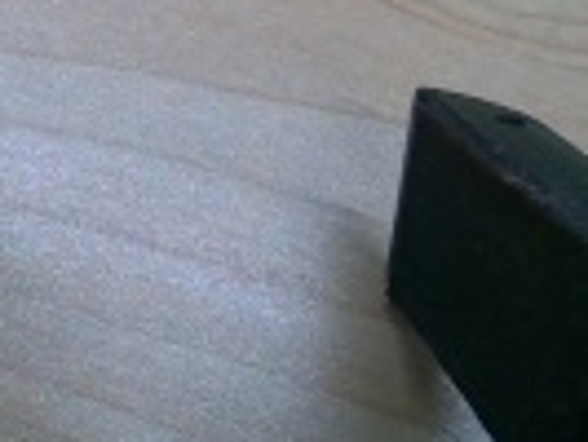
From where the picture was taken, the spot at pixel (479,377) is about 3 inches away.
A straight line from the spot at pixel (302,351) to the spot at pixel (466,214) would be 1 inch long.
In the real scene, the spot at pixel (466,174) and the spot at pixel (196,15) are separated by 2 inches, point to point.
The photo places the spot at pixel (196,15) at a depth of 5 inches.
In this image, the depth of the spot at pixel (302,351) is roughly 4 inches.
